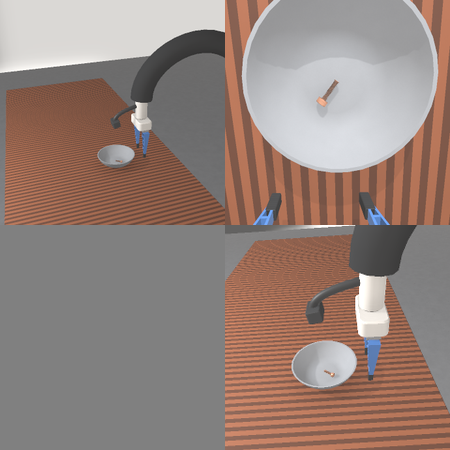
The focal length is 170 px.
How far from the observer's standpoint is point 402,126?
14.0 centimetres

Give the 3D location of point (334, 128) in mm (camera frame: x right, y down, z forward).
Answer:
(-3, 15, 157)

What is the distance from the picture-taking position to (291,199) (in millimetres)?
172

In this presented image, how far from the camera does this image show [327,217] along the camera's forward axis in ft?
0.59

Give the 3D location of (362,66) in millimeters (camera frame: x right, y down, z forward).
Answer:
(21, -41, 154)

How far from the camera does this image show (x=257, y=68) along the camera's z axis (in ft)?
0.39

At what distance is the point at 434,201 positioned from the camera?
0.19m

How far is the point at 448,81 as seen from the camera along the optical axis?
0.556 feet

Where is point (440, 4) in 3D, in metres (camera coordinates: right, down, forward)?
(0.086, -0.091, 0.157)

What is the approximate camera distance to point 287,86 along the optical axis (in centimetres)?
14.5

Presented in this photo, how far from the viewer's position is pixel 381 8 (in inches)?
4.98

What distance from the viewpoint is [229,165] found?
0.16 m
